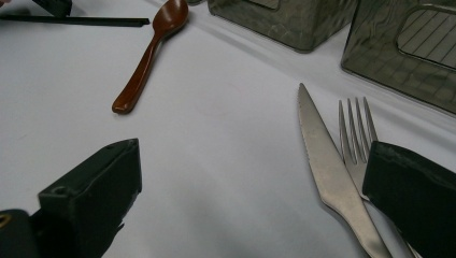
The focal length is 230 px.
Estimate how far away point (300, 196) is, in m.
0.134
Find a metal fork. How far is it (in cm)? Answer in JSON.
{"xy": [355, 151], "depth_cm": 14.7}
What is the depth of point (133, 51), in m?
0.255
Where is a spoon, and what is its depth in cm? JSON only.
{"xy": [170, 19], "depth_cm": 26.1}
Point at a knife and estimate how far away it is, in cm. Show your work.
Pixel: (339, 196)
Edges: (316, 185), (345, 170)
Size in the image = √((345 - 316)² + (185 - 170)²) = 33 px
Real size ≈ 2.0 cm
Depth = focal length · real size / size in the image = 230 · 2.0 / 33 = 13.9 cm
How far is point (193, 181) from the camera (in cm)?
14.9
